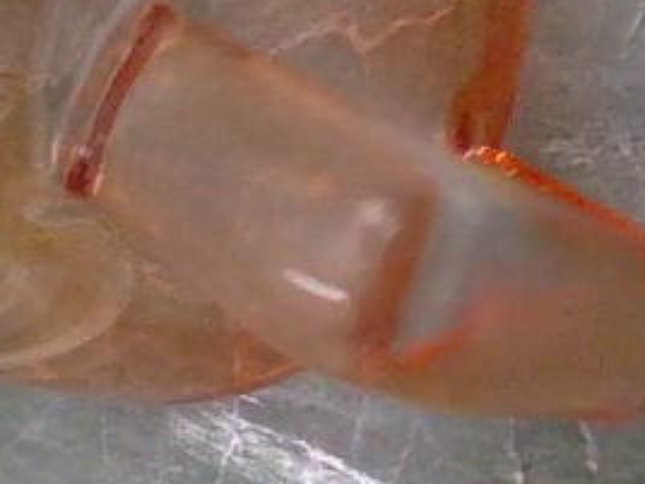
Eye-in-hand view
what's the real distance the spot at (552, 273) to the spot at (85, 410)
In cm, please. Digits only.
8.1

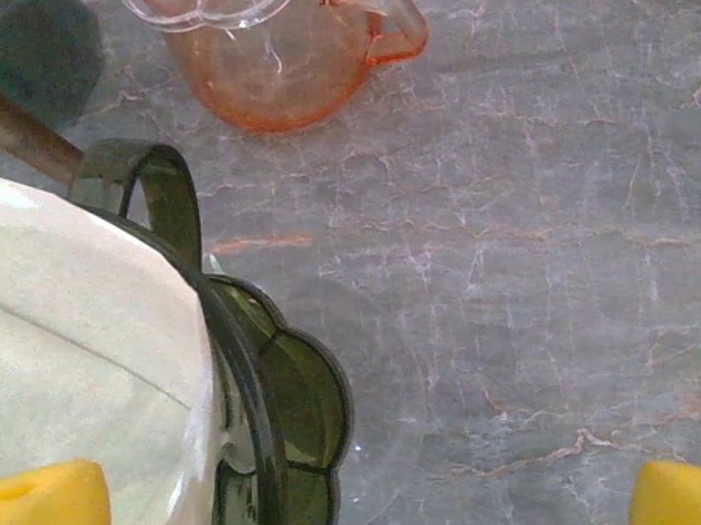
what's the real distance the coffee filter at (6, 331) to the spot at (451, 499)
In cm, please. Digits only.
20.5

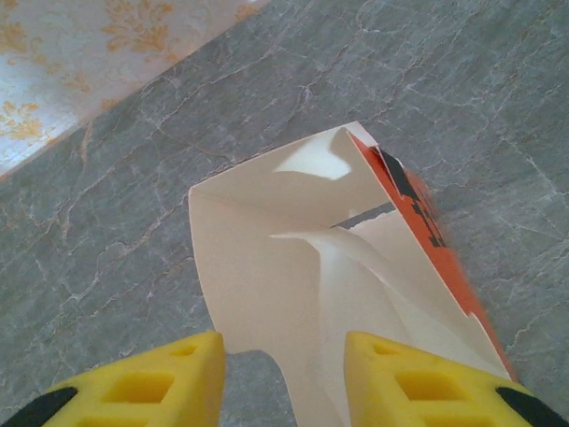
what's the real distance the spot at (233, 157) to the spot at (376, 369)
In cm, please. Digits only.
20.5

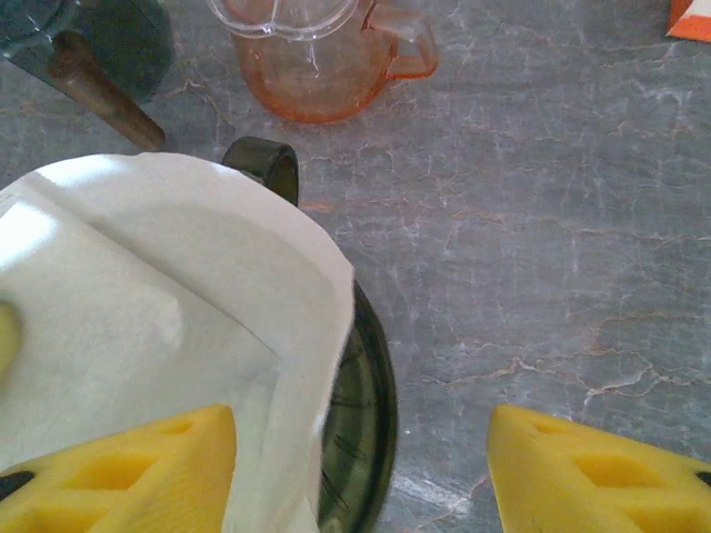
what's the real distance the spot at (437, 162) to the white paper coffee filter at (144, 289)
In cm, please. Digits only.
21.3

